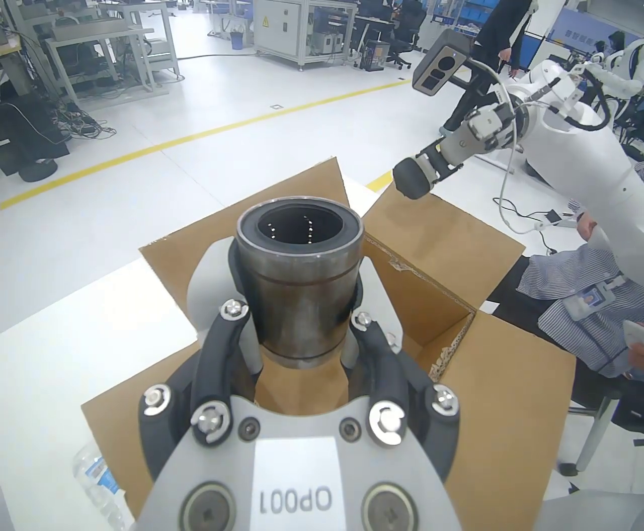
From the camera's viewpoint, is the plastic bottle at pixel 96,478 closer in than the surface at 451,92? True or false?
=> True
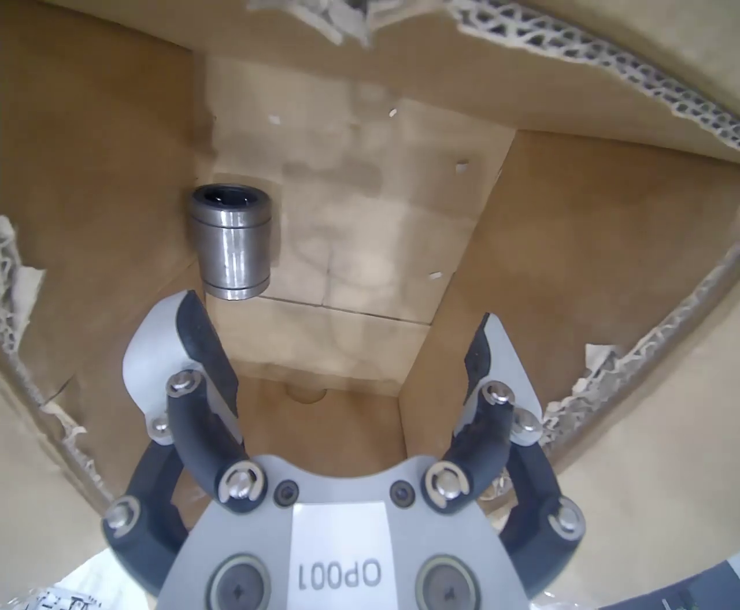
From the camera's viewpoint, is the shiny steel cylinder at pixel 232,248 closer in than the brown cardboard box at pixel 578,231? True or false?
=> False
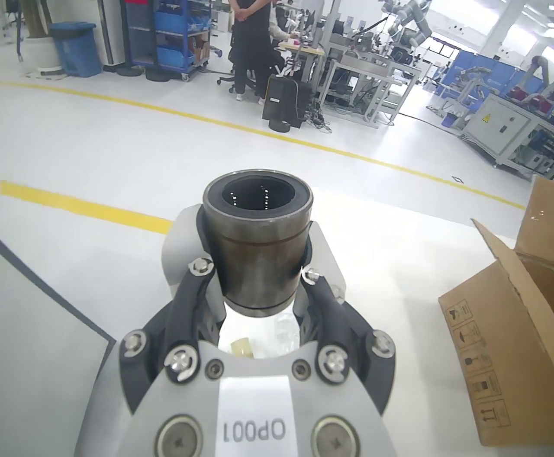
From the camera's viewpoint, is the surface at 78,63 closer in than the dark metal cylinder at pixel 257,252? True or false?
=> False
